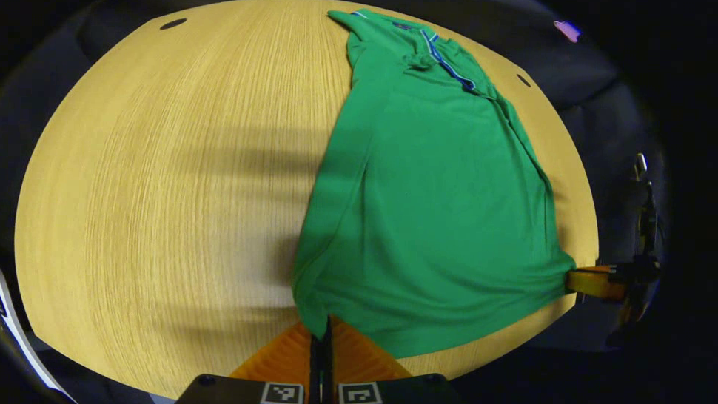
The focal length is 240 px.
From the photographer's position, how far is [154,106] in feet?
0.574

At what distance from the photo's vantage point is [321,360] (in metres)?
0.091

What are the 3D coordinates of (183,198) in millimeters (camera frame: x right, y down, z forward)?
(-153, -8, 167)

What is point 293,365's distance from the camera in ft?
0.267

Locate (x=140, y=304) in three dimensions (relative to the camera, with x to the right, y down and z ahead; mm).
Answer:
(-198, 102, 126)

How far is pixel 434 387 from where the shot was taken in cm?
6.0

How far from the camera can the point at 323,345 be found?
10.6 centimetres

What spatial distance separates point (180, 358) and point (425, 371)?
10.65 inches

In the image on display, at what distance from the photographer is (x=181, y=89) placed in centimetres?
19.0

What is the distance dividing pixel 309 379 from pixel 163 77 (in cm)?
37.9

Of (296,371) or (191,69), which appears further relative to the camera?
(191,69)

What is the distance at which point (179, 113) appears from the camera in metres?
0.183

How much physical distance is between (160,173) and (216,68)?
0.549 feet

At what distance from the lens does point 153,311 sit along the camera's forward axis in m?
0.129

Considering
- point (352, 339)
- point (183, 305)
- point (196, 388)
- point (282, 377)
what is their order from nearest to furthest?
point (196, 388) → point (282, 377) → point (352, 339) → point (183, 305)

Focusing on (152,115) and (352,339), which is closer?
(352,339)

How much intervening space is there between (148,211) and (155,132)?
101 mm

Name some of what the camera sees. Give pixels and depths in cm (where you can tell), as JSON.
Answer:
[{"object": "shirt", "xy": [431, 199]}, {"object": "bench", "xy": [172, 192], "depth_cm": 16.5}]
